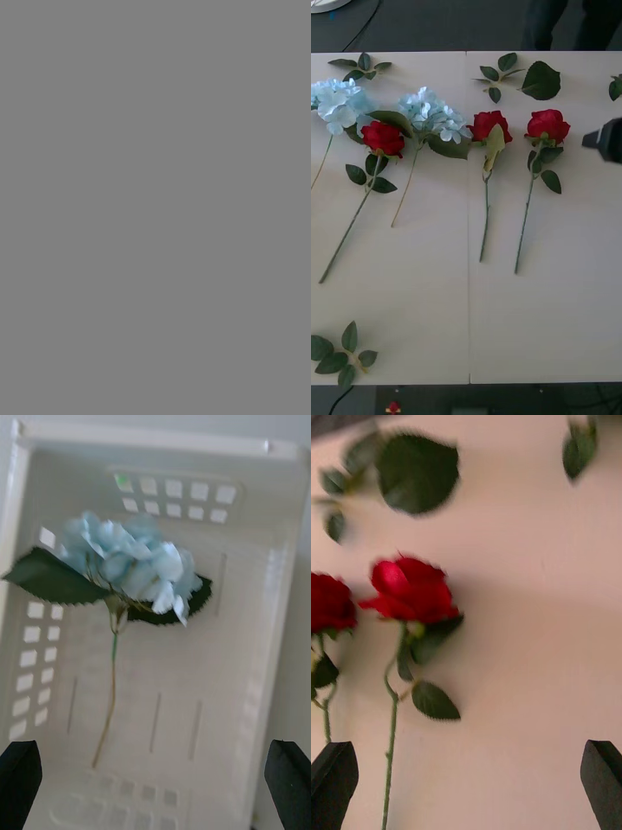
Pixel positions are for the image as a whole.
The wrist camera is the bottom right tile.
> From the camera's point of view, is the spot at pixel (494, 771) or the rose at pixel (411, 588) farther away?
Probably the spot at pixel (494, 771).
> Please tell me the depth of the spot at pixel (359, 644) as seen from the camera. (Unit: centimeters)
About 30.0 cm from the camera.
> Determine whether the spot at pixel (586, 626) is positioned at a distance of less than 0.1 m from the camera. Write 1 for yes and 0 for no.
0
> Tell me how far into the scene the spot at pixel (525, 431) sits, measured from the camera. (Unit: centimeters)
I'd estimate 27.9 cm.
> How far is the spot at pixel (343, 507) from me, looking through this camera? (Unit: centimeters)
The camera is 32.6 cm from the spot at pixel (343, 507).
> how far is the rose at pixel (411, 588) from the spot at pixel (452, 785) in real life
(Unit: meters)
The distance is about 0.203 m.
